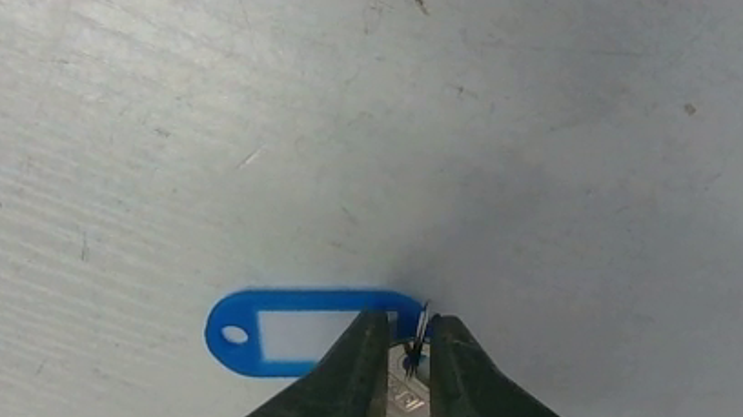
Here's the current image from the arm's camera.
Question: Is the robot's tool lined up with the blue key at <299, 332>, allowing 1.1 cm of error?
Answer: No

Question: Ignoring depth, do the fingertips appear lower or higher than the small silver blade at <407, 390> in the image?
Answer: Higher

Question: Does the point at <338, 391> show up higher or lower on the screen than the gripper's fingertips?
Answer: Lower

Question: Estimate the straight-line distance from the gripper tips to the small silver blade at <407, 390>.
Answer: 2.0 cm

